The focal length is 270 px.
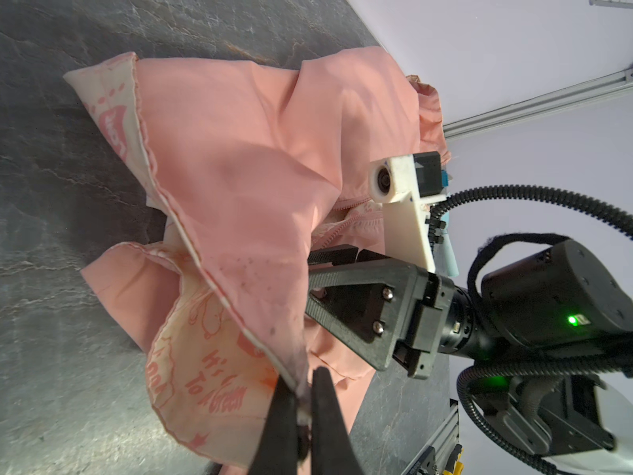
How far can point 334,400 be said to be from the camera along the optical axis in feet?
0.237

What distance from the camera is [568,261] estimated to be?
14.9 centimetres

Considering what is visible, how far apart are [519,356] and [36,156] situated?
1.001 ft

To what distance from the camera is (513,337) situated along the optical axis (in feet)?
0.557

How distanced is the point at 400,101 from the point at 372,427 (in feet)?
1.429

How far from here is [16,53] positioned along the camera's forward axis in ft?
0.443

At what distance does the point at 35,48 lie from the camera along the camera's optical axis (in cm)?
14.1

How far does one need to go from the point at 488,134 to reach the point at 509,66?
0.633 feet

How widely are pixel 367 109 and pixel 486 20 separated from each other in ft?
1.296

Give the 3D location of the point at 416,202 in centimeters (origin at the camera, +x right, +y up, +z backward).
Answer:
(6.1, 2.0, -16.9)

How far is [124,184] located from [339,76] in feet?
0.732

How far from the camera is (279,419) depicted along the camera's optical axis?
0.065m

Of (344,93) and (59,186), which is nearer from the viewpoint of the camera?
(59,186)

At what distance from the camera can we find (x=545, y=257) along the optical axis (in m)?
0.160

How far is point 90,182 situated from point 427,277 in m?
0.211

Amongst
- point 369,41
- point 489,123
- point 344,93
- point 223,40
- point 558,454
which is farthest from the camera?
point 489,123

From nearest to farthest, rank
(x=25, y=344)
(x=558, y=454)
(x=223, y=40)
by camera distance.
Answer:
(x=25, y=344) → (x=558, y=454) → (x=223, y=40)

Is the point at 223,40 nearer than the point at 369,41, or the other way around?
the point at 223,40

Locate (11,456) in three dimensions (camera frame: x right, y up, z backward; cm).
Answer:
(-16.1, -10.7, -13.0)

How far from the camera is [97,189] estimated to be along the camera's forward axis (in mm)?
161

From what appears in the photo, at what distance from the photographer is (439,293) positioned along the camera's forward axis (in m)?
0.152

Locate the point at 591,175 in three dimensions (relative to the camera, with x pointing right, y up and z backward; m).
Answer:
(0.619, 0.133, -0.645)

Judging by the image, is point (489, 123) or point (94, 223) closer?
point (94, 223)
